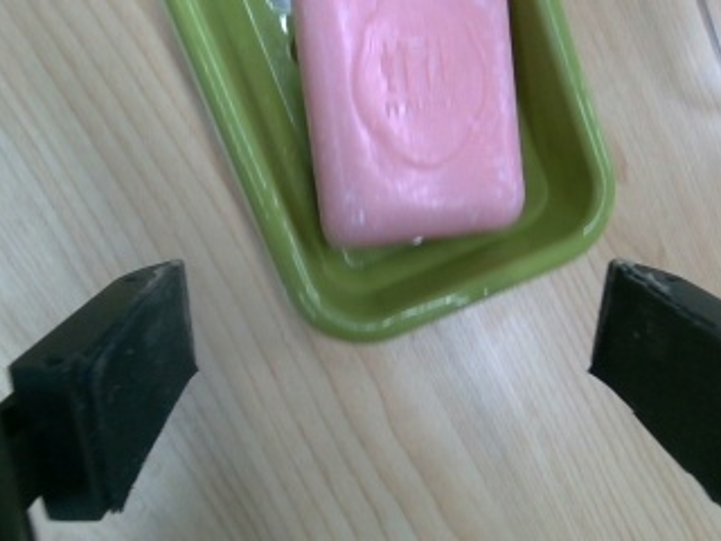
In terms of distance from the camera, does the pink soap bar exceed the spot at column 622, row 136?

no

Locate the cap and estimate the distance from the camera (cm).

I can't see the cap here.

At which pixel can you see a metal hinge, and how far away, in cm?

I don't see the metal hinge anywhere in the frame.

